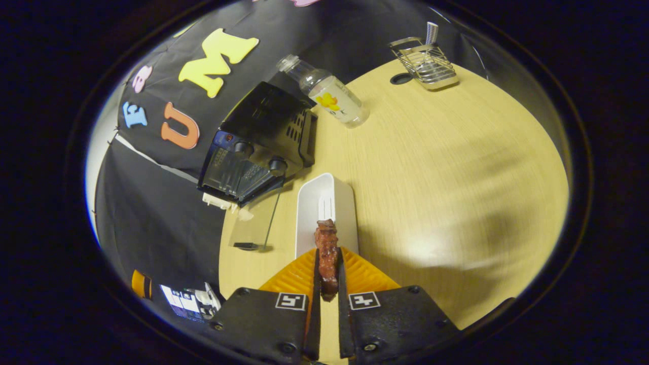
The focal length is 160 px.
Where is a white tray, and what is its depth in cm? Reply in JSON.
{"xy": [309, 203], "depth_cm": 21.5}
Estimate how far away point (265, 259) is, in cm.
30.8
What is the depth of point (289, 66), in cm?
16.9
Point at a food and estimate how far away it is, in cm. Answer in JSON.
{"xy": [327, 253], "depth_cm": 10.6}
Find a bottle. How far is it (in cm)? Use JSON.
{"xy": [327, 94], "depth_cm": 20.0}
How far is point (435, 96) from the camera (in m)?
0.165
